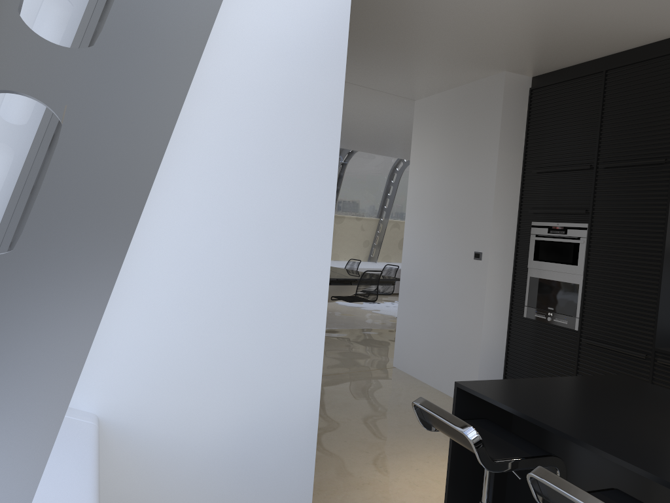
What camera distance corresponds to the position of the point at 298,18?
2.60 m

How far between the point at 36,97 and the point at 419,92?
5.45 m

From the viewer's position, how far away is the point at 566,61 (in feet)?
14.8

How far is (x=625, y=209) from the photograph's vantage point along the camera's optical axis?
13.4 ft

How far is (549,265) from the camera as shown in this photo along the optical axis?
4.68 meters

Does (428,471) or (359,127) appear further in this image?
(359,127)

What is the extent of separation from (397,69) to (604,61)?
5.46 feet

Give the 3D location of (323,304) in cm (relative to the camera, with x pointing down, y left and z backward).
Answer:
(25, 5, -275)

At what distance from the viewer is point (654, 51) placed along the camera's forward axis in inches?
155

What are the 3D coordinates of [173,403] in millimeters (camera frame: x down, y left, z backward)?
(656, 699, -2514)

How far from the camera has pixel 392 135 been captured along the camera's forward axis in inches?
343

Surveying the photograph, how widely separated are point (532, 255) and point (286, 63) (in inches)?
121

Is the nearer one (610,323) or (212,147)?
(212,147)

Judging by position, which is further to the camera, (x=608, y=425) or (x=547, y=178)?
(x=547, y=178)

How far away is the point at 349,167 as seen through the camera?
40.2 feet

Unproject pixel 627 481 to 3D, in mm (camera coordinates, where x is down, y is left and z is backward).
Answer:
(824, -1052, -2085)

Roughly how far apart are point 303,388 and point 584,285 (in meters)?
2.62

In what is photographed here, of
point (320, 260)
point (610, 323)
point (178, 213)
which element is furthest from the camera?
point (610, 323)

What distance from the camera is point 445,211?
5.62m

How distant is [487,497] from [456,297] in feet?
10.7

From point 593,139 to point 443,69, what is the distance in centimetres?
139

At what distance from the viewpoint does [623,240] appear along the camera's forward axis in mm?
4077

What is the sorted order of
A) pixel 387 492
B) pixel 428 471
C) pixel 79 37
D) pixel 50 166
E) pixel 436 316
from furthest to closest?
pixel 436 316 → pixel 428 471 → pixel 387 492 → pixel 79 37 → pixel 50 166
